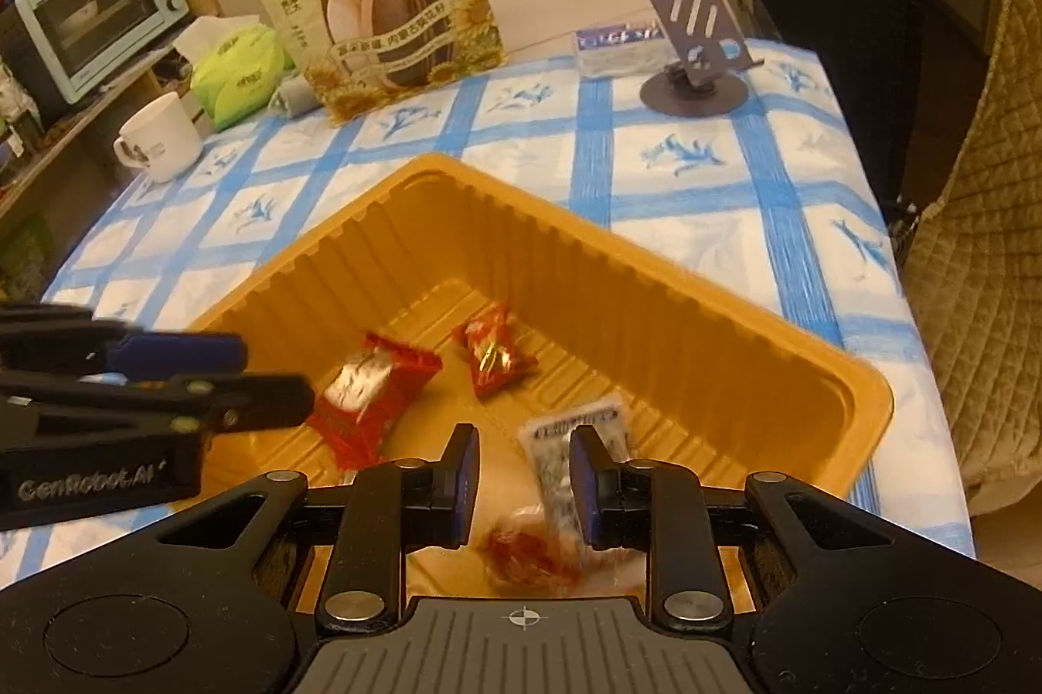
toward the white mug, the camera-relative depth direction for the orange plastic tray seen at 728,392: farther
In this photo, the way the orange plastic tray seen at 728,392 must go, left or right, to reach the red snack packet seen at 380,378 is left.
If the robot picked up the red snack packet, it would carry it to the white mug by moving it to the left in the frame.
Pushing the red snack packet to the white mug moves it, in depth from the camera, farther
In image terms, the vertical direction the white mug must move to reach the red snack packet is down.
